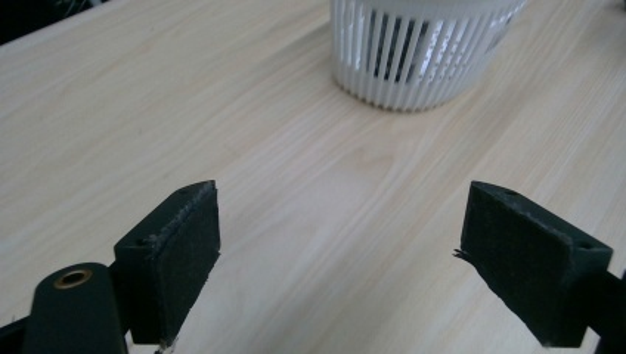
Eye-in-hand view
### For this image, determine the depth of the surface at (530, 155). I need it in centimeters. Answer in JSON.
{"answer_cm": 23.6}

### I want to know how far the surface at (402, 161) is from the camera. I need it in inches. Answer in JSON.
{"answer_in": 9.2}

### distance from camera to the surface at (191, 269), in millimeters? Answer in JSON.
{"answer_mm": 79}

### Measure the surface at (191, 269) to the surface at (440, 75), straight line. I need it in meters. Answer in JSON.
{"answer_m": 0.213}

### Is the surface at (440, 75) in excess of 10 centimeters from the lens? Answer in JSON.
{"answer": true}

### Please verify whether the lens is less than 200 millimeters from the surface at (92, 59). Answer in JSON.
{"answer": false}

